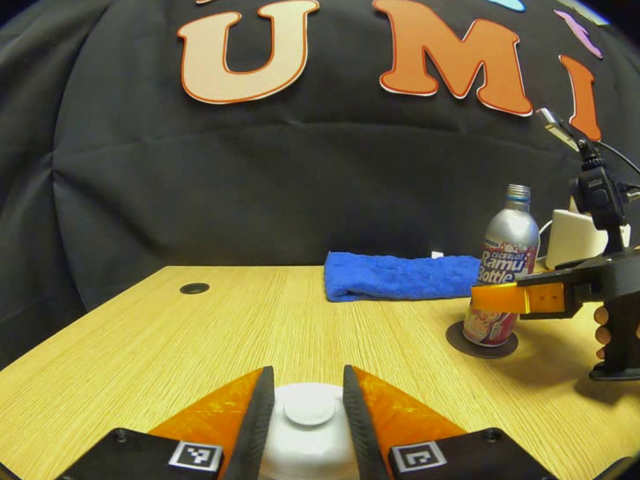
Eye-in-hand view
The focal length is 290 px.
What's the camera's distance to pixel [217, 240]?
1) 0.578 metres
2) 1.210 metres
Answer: 1) 0.578 metres
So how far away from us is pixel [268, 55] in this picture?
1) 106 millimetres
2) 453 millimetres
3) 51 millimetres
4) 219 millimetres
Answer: 2) 453 millimetres
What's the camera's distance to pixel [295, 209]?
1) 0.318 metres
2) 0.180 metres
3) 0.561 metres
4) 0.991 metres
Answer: 3) 0.561 metres
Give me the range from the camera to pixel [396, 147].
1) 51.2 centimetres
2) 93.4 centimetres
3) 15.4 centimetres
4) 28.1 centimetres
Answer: 1) 51.2 centimetres
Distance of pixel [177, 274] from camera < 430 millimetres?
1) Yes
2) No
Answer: 2) No
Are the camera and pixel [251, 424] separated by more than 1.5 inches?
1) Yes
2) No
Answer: 1) Yes
